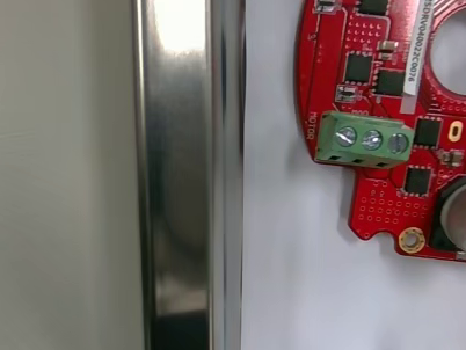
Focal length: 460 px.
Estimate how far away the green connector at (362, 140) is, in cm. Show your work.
Physical size ≈ 2.0 cm
Edges: (319, 135), (411, 147)
Size in pixels = √((411 - 319)² + (147 - 135)²) = 93 px
Depth = focal length × physical size / size in pixels = 460 × 2.0 / 93 = 9.9 cm
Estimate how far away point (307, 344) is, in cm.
11.7
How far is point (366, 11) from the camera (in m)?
0.10
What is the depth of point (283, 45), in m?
0.10
